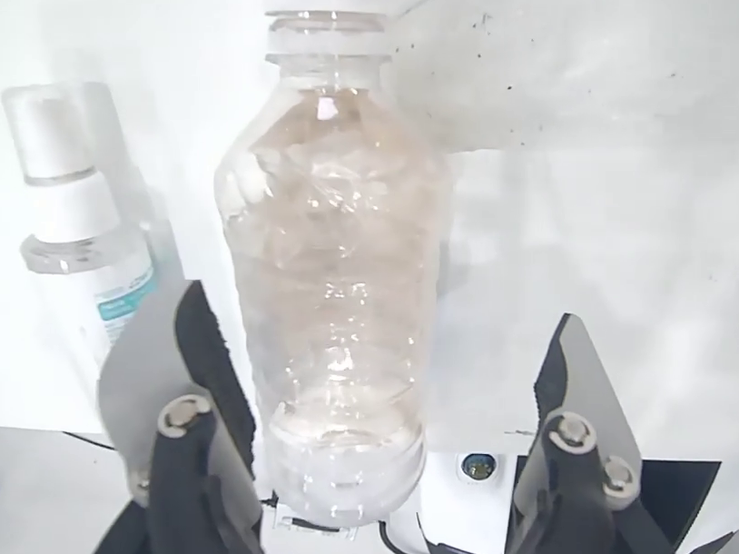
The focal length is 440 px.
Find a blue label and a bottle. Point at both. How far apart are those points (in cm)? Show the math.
Blue label: pixel (113, 310), depth ≈ 15.3 cm
Bottle: pixel (89, 260), depth ≈ 14.4 cm
Difference across the image ≈ 1.7 cm
Depth difference = 15.3 - 14.4 = 0.9 cm
Straight-line distance = sqrt(difference across the image^2 + depth difference^2) = sqrt(1.7^2 + 0.9^2) = 1.9 cm
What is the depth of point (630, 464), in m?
0.088
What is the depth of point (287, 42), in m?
0.098
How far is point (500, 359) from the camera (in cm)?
20.0
